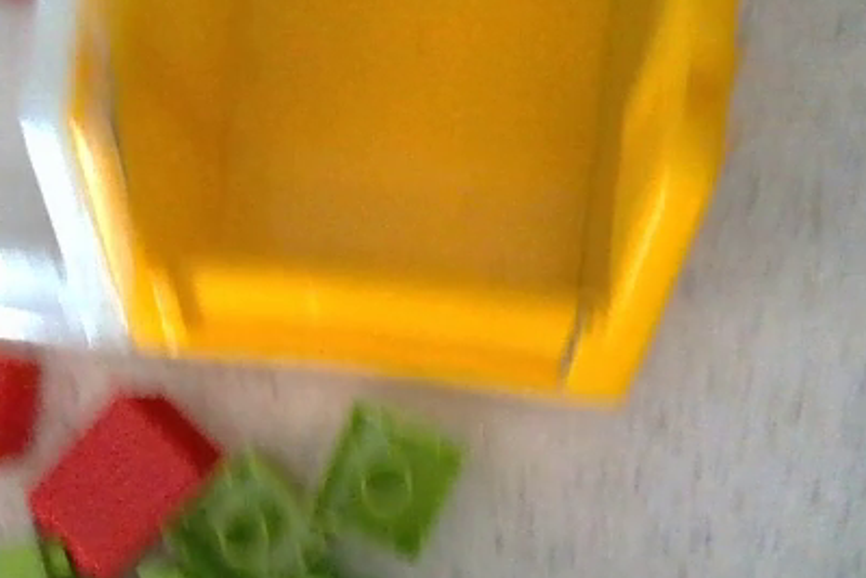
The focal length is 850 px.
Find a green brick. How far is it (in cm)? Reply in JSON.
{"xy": [392, 470], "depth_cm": 21.3}
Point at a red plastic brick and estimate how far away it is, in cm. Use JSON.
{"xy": [141, 460], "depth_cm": 21.2}
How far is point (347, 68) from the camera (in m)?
0.230
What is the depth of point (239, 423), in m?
0.240
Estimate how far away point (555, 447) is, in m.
0.227
